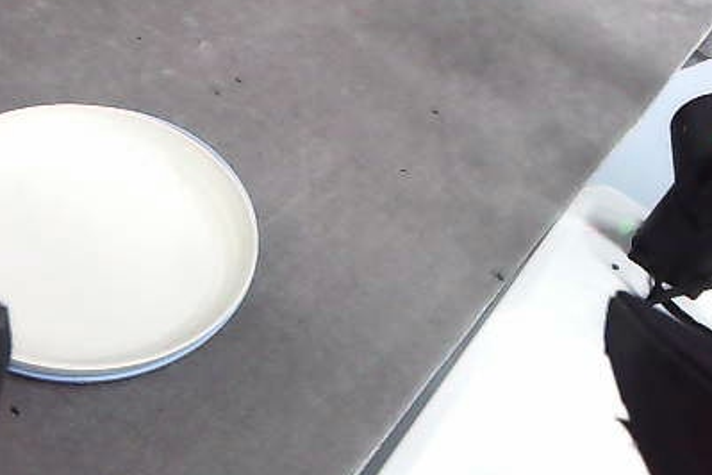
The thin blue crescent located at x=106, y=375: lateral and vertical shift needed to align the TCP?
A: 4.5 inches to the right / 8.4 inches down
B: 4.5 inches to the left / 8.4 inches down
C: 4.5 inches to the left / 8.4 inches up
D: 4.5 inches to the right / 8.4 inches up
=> B
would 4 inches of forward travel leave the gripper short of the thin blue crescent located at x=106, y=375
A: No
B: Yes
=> B
